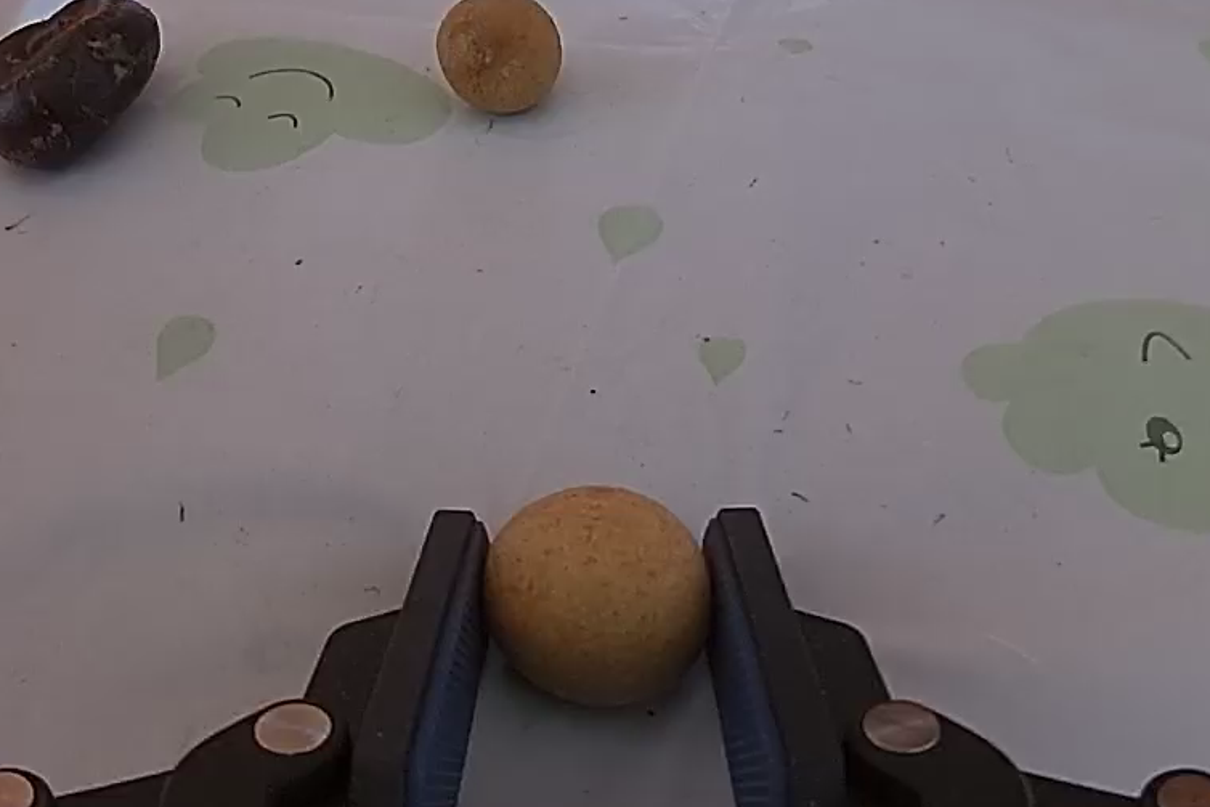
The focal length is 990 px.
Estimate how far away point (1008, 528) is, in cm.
12.1
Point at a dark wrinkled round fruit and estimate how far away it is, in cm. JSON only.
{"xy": [56, 82], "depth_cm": 17.6}
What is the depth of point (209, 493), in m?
0.133
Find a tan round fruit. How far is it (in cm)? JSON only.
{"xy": [600, 597], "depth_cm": 10.2}
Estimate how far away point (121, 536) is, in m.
0.128
